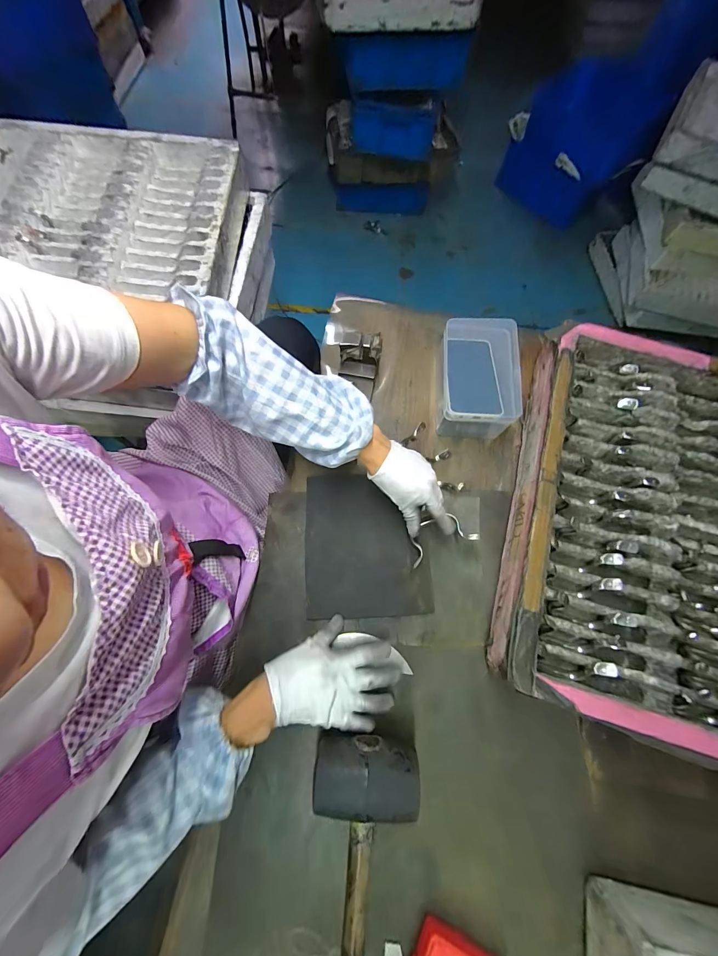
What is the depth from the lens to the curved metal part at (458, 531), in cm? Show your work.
Opposite edges: (412, 567), (479, 535)
True span across the line of sight: about 10.4 cm
Apparent span = sqrt((479 - 412)^2 + (567 - 535)^2) = 74 px
Focal length: about 330 px
Depth = focal length * true span / apparent span = 330 * 10.4 / 74 = 46.4 cm
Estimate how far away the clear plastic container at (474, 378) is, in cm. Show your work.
Opposite edges: (480, 318), (480, 437)
True span across the line of sight: about 19.6 cm
Apparent span = 437 - 318 = 119 px
Depth = focal length * true span / apparent span = 330 * 19.6 / 119 = 54.4 cm
